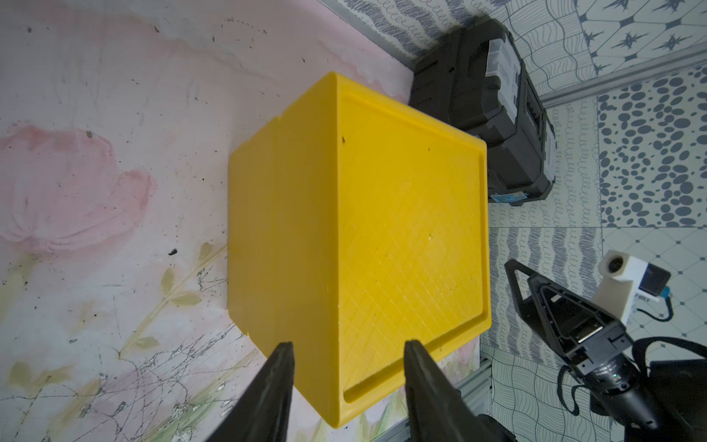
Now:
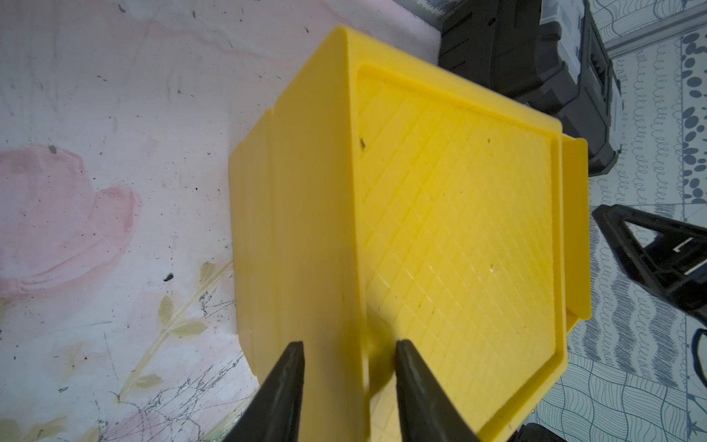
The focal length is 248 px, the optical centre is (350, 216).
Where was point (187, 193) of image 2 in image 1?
[195, 182]
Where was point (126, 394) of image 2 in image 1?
[126, 352]
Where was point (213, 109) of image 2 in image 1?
[222, 115]
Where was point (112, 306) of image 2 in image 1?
[122, 271]
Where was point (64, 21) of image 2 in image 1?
[110, 34]
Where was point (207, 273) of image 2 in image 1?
[205, 252]
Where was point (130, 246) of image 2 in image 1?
[143, 222]
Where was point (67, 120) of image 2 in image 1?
[103, 112]
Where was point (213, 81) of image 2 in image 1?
[224, 93]
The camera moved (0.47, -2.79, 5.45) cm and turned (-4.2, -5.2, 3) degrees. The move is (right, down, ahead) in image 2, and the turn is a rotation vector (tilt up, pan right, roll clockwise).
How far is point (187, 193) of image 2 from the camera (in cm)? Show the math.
In image 1: (195, 182)
Lens distortion: small
Without the rotation = (195, 182) rotated by (4.2, 5.2, -3) degrees = (221, 173)
Shift in x = 221 - 187 = 34 px
Pixels from centre = 221 - 350 = -129 px
Depth = (focal length · move right - pixels from centre · move ahead) / shift = (248 · 0.47 - (-129) · 5.45) / 34 = (116.56 - (-703.05)) / 34 = 819.61 / 34 = 24.1 cm
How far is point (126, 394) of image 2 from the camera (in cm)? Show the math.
In image 1: (126, 352)
Lens distortion: small, but non-square pixels can throw off triangulation
Depth by eye ≈ 21.2 cm
